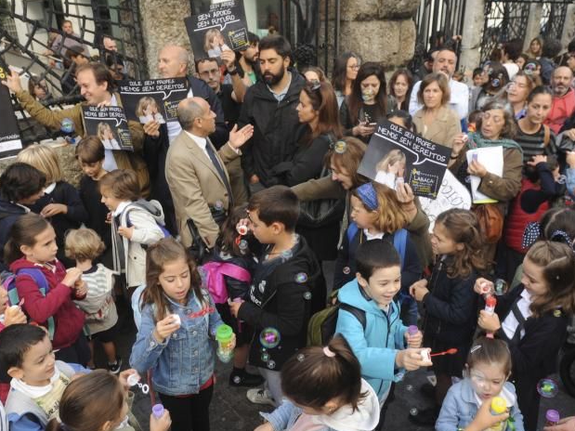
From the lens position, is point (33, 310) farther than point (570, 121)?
No

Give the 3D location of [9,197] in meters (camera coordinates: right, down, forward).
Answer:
(-1.93, -0.12, 3.37)

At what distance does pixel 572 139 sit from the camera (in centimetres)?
457

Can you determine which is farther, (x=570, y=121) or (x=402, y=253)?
(x=570, y=121)

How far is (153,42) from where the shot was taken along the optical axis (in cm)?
500

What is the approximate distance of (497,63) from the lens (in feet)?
23.5

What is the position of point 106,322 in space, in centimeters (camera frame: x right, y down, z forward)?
(-132, 78, 351)

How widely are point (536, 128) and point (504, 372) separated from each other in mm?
3021

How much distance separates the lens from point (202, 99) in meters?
3.83

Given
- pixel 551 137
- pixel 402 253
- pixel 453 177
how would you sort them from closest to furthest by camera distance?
1. pixel 402 253
2. pixel 453 177
3. pixel 551 137

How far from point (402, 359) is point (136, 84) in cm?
307

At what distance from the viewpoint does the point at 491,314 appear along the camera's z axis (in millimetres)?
2593

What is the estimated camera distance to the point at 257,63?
575 cm

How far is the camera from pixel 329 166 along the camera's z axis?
3891 millimetres

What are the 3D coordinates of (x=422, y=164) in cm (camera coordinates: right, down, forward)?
(94, -35, 350)

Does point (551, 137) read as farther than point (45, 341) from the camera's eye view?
Yes

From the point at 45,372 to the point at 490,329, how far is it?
2.22 m

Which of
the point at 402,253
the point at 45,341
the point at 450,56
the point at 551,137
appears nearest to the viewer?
the point at 45,341

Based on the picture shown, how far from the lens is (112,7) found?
4883 millimetres

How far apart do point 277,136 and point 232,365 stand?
2017 millimetres

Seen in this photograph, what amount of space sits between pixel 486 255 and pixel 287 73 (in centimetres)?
235

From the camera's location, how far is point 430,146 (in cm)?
348

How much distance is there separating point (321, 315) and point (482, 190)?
1957 mm
